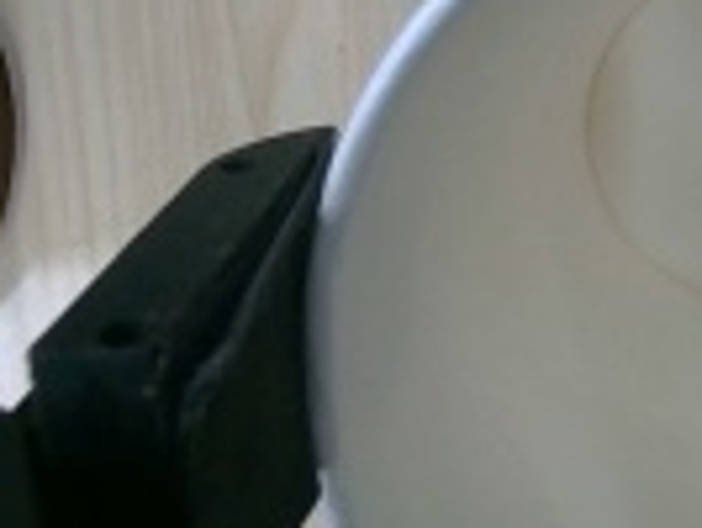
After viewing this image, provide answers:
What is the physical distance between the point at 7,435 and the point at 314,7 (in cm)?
19.4

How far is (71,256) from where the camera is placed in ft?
0.966

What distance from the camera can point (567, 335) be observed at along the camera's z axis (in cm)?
11.8

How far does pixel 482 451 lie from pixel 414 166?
1.02 inches

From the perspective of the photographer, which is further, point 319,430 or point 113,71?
point 113,71

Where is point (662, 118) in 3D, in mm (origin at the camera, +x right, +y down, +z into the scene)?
(36, -17, 131)

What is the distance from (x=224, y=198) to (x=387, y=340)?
0.058ft

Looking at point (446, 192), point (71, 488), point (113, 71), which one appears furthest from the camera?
point (113, 71)

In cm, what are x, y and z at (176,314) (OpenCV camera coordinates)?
(-1.0, 0.3, 7.2)

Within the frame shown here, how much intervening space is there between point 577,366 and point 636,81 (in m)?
0.035

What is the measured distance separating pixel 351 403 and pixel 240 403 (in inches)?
0.56

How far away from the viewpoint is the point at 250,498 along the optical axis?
0.259ft

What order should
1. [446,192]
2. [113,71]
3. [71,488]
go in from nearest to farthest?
[71,488] < [446,192] < [113,71]

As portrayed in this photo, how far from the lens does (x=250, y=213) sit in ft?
0.272

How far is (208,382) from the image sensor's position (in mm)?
72

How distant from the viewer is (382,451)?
0.299ft

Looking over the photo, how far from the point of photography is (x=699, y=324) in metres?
0.135

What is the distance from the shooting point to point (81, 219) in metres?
0.292

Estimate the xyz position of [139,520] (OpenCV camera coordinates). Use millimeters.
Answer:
(-11, 14, 73)

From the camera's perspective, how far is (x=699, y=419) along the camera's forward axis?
11.9 cm

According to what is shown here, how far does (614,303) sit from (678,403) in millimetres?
14

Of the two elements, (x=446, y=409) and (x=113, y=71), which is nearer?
(x=446, y=409)
